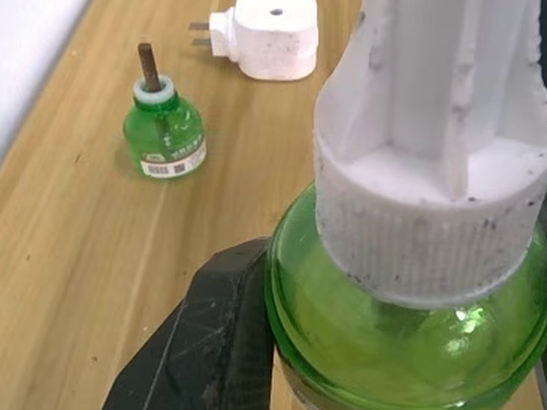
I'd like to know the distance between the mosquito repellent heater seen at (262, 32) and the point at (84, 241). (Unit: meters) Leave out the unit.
0.171
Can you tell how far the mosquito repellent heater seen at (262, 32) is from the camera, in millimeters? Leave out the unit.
388
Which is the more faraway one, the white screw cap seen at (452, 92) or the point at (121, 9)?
point at (121, 9)
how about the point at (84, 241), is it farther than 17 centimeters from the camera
Yep.
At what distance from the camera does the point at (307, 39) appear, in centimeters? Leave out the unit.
39.4
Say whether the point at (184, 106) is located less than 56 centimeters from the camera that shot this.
Yep.
